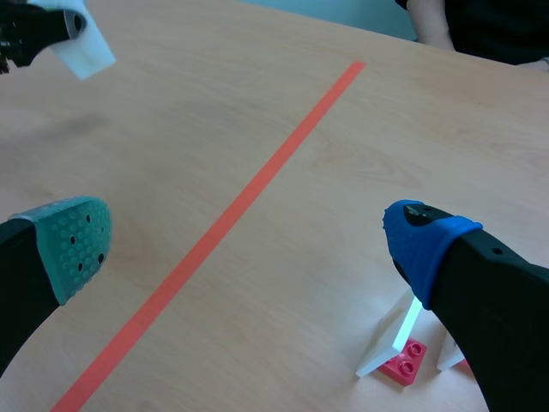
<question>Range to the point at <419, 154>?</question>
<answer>16 inches.</answer>
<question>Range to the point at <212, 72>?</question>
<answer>21 inches.</answer>
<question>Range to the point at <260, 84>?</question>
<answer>20 inches.</answer>
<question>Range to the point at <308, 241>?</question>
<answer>14 inches.</answer>
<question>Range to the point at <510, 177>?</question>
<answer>15 inches.</answer>
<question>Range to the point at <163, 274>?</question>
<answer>13 inches.</answer>
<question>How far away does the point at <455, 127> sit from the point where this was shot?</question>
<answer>17 inches.</answer>
